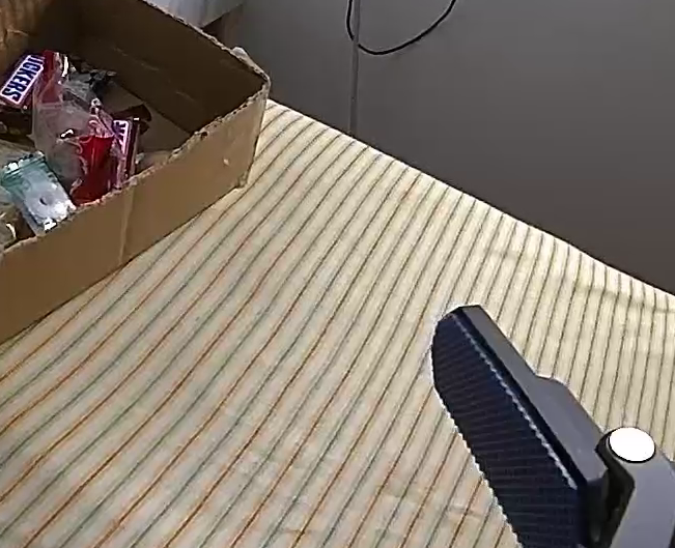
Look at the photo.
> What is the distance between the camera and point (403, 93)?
28.4 in
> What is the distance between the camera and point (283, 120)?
15.1 in
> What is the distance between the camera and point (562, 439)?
3.2 in
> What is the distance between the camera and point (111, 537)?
8.1 in
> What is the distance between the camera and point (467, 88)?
26.9 in
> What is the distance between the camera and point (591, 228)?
28.5 in
